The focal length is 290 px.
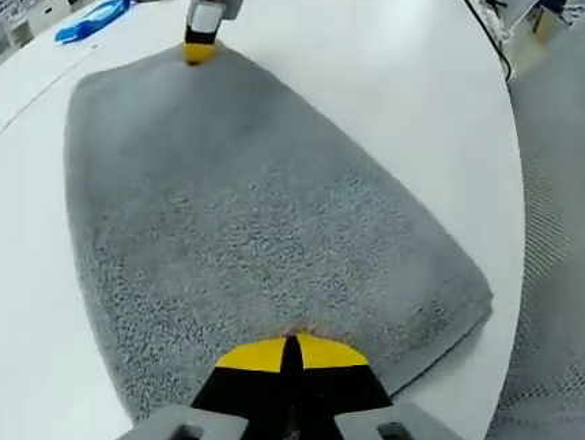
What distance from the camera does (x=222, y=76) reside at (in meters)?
0.223

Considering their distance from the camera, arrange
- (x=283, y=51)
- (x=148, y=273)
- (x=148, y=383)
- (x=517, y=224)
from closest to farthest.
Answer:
(x=148, y=383) → (x=148, y=273) → (x=517, y=224) → (x=283, y=51)

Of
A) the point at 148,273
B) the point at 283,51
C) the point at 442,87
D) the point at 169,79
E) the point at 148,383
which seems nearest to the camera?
the point at 148,383

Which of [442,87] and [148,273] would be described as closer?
[148,273]

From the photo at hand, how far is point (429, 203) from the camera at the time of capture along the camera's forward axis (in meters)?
0.173

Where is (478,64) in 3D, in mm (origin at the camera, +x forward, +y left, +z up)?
(296, -257, 212)

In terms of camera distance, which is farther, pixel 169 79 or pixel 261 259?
pixel 169 79

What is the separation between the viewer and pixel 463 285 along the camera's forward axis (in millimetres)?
130

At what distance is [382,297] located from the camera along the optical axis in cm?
12.6

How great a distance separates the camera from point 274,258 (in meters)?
0.140

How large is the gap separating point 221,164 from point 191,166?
0.065 feet

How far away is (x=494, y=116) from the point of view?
0.760 feet

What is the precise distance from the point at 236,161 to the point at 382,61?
0.694 feet

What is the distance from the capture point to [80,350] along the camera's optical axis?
119 mm

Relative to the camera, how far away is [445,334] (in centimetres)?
11.8

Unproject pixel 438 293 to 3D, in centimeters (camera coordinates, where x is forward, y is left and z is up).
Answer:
(12.6, -7.2, -3.7)

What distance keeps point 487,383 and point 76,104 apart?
0.409m

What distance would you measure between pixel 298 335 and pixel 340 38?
32.8 centimetres

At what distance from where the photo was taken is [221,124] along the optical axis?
0.191m

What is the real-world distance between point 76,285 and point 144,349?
0.069 m

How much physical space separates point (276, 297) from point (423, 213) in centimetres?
9.4

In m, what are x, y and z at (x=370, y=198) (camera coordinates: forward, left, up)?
(0.158, -0.044, 0.012)

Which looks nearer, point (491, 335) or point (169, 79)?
point (491, 335)
